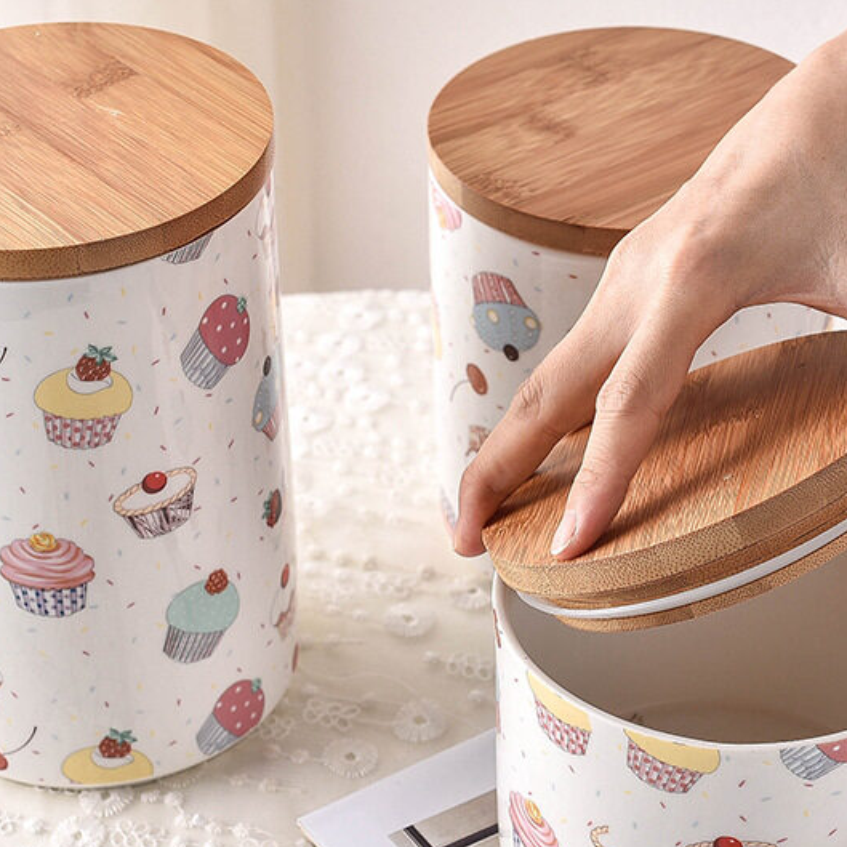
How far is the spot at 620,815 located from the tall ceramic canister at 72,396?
15.0cm

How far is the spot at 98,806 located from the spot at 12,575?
7.2cm

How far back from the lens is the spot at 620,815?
53.7cm

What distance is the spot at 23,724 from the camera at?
60.6cm

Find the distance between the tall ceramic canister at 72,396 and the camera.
55.5cm

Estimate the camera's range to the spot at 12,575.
57.9cm

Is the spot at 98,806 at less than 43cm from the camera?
no

